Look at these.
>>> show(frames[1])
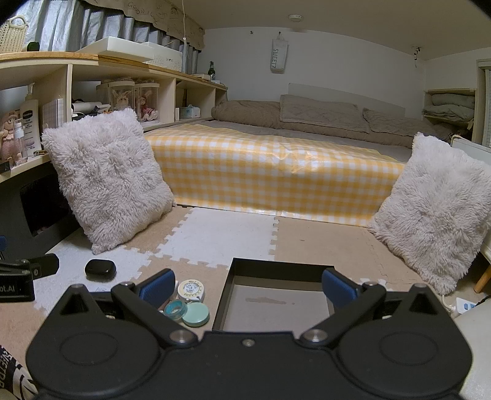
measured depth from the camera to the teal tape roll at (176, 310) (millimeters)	373
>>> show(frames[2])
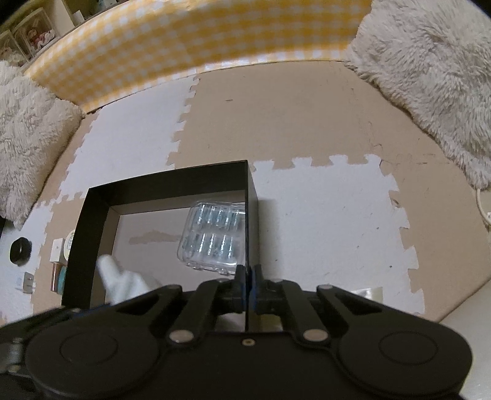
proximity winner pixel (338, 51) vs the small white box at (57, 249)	small white box at (57, 249)
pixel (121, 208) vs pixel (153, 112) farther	pixel (153, 112)
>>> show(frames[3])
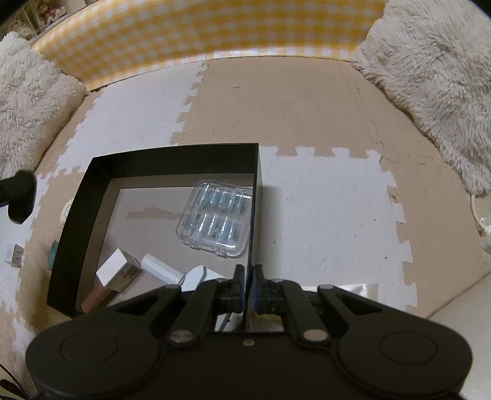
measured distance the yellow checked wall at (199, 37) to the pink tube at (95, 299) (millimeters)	489
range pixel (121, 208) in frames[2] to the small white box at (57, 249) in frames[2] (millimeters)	145
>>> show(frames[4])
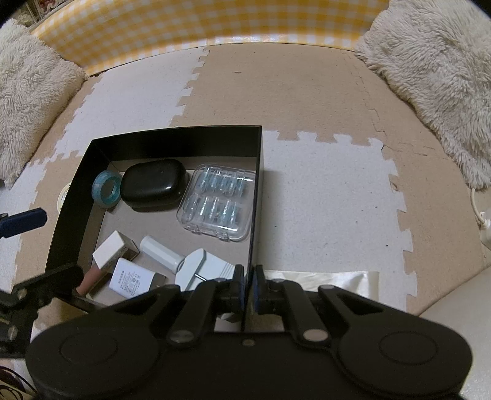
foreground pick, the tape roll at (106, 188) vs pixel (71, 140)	tape roll at (106, 188)
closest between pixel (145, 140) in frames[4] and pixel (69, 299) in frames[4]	pixel (69, 299) in frames[4]
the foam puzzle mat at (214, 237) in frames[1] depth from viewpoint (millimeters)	619
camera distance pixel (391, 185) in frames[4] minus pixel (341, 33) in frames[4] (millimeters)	-107
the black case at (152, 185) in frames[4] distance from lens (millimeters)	216
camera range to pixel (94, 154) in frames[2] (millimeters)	370
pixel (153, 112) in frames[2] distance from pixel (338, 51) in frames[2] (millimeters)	396
